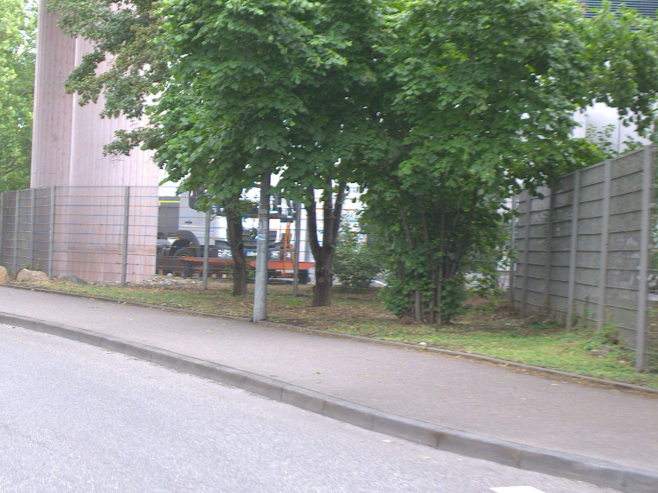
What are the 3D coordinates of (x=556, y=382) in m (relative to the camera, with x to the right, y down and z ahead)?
(2.11, 1.25, 15.66)

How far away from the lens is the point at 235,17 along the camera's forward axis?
65.7 feet

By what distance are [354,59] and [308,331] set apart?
12.1 feet

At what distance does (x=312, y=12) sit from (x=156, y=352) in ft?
15.3

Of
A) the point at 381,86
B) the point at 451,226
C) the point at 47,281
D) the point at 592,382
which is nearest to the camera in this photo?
the point at 592,382

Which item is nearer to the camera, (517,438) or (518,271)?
(517,438)

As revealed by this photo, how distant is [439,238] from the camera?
77.3 feet

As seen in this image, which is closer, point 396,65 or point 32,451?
point 32,451

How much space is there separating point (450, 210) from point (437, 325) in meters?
1.63

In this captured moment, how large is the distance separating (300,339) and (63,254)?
58.8 ft

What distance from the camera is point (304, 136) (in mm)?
21748

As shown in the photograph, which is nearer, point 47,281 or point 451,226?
point 451,226

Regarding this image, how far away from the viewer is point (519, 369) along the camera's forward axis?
16.7m

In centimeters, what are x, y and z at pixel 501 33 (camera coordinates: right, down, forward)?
(202, -248, 1977)

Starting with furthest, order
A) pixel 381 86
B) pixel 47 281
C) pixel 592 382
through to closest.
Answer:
pixel 47 281 > pixel 381 86 > pixel 592 382

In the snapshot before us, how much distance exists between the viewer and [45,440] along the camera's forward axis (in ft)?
38.5

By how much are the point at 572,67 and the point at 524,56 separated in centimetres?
96

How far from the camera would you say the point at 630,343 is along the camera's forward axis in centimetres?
1781

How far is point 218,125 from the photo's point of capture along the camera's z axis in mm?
23300

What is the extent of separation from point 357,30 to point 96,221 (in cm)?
1698

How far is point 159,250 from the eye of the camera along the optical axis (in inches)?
1457

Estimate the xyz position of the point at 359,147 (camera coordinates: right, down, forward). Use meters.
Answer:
(0.39, -1.27, 21.78)

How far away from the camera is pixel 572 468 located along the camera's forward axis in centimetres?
995
